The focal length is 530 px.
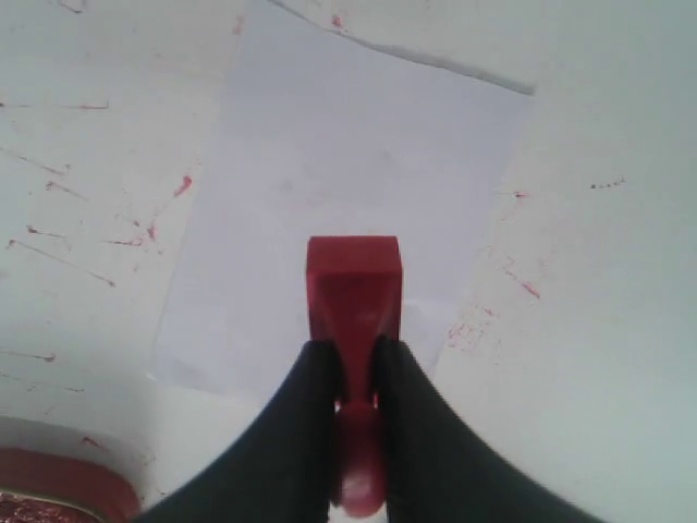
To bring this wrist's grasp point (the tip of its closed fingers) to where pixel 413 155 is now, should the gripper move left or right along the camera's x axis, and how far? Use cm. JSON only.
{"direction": "right", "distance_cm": 2.2}

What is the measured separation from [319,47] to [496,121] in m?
0.067

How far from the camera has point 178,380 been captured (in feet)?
0.692

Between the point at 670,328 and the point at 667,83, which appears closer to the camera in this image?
the point at 667,83

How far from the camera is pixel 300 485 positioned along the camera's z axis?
0.066 m

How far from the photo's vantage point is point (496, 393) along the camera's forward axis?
21.6 cm

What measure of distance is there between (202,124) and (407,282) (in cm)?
9.5

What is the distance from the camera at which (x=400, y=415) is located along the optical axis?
8.5 cm

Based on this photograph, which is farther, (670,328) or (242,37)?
(670,328)

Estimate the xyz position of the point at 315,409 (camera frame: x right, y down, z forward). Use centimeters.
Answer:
(-0.5, 2.8, 8.7)

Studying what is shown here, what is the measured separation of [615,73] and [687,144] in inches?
1.49

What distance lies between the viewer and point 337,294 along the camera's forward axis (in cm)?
11.1

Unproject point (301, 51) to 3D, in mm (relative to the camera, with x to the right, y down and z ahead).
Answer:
(-16, -64, 185)

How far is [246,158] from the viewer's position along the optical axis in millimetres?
192

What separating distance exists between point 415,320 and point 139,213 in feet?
0.362

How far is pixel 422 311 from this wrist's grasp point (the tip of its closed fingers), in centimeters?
9.2

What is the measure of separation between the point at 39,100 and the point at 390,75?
0.398ft

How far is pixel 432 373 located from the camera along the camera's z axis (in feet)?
0.700

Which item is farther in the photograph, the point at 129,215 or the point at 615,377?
the point at 615,377

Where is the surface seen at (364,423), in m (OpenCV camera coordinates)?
(0.003, 0.034, 0.098)

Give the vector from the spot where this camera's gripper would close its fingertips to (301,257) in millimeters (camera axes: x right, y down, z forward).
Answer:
(-19, -24, 81)

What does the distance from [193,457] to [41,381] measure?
2.58 inches

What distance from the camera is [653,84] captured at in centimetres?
19.1

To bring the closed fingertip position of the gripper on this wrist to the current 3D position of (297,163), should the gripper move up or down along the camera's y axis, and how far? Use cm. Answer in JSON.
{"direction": "up", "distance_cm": 5.8}

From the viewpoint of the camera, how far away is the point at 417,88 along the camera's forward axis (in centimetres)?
18.9
